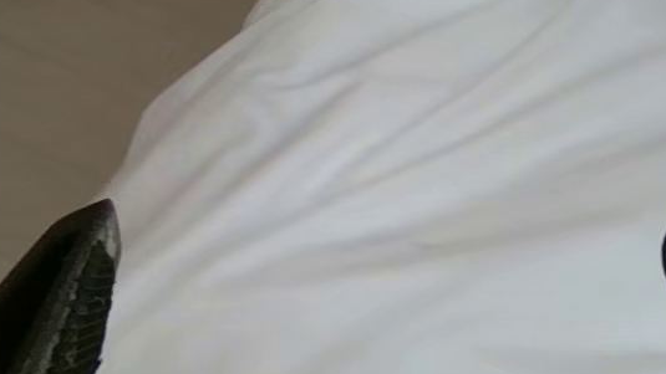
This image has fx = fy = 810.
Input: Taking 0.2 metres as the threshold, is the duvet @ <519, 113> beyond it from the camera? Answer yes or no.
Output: yes
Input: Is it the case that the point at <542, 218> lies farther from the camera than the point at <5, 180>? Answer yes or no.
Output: no
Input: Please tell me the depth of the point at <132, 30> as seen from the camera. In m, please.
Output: roughly 1.499 metres
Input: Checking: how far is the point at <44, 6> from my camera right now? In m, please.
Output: roughly 1.457 metres
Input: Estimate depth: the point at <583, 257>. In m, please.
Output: roughly 0.443 metres
